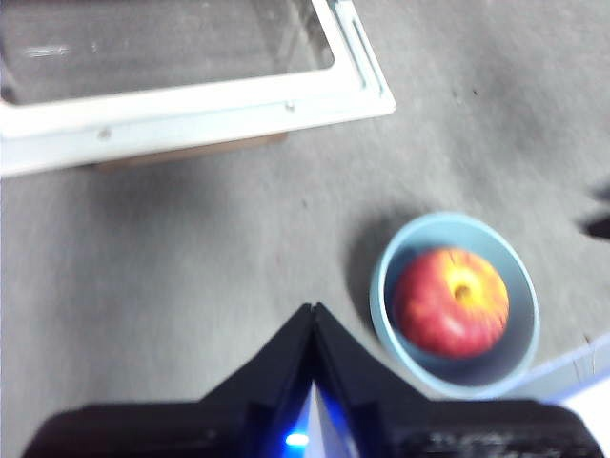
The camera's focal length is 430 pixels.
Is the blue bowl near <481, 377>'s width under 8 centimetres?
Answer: no
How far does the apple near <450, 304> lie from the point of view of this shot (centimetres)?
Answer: From the viewpoint of this photo, the apple near <450, 304> is 27.4 centimetres away.
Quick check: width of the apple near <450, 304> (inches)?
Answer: The apple near <450, 304> is roughly 2.9 inches across.
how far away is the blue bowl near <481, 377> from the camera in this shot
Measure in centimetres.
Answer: Looking through the camera, the blue bowl near <481, 377> is about 28.7 centimetres away.
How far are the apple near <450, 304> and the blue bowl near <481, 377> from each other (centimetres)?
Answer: Measured point to point, the apple near <450, 304> and the blue bowl near <481, 377> are 5.7 centimetres apart.
